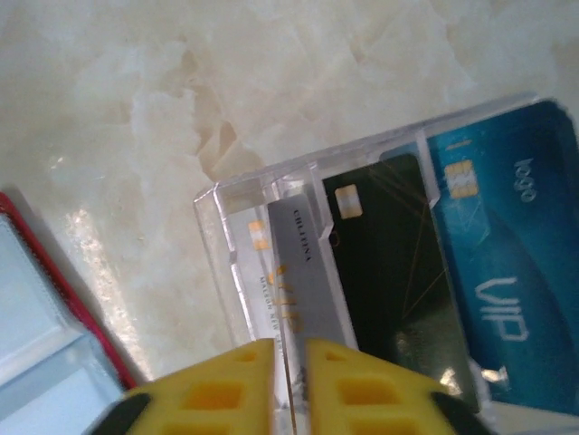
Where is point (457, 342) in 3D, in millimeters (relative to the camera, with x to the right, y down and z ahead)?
(53, 38, 111)

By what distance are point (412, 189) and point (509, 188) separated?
0.088ft

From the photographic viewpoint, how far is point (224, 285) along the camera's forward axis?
16.2 cm

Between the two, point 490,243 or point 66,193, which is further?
point 66,193

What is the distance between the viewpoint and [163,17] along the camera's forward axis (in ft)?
0.519

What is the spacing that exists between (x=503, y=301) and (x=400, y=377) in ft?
0.197

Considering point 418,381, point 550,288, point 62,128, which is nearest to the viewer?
point 418,381

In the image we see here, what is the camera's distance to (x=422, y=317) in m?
0.115

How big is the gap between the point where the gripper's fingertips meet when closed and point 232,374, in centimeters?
2.6

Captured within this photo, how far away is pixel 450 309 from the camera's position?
0.364 feet

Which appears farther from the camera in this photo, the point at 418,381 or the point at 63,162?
the point at 63,162

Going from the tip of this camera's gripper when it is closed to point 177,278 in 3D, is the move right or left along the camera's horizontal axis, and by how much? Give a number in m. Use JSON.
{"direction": "left", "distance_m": 0.052}

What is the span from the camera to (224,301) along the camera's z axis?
0.534ft

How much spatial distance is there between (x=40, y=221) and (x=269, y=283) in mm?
111

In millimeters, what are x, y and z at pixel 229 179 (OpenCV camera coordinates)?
(-27, -18, 159)

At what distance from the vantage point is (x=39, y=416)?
15.3 centimetres

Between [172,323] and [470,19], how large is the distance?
196 mm

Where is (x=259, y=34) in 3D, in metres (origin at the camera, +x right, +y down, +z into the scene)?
(-0.014, -0.084, 0.159)

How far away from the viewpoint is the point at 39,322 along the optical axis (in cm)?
15.1

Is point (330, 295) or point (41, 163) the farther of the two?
point (41, 163)

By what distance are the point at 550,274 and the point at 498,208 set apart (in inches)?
0.91

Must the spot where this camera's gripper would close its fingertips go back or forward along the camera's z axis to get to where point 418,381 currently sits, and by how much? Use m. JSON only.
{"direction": "back", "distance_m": 0.025}

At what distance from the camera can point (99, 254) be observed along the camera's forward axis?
0.161 meters

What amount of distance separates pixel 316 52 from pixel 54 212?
139mm

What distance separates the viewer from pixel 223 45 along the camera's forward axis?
0.159m

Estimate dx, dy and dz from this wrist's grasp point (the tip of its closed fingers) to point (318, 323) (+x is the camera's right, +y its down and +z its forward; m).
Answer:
(0.010, 0.000, 0.030)

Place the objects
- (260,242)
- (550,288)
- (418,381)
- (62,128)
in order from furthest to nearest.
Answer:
1. (62,128)
2. (260,242)
3. (550,288)
4. (418,381)
